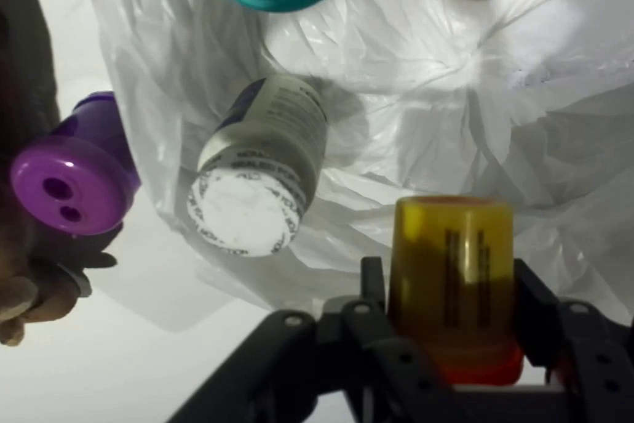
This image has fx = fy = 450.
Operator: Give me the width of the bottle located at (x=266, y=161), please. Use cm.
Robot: About 4.3 cm
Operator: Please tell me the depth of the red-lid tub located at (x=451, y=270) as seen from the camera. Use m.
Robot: About 0.145 m
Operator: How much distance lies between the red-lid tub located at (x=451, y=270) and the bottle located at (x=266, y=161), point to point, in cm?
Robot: About 7.2 cm
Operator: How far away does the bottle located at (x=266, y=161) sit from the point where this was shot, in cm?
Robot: About 15.3 cm
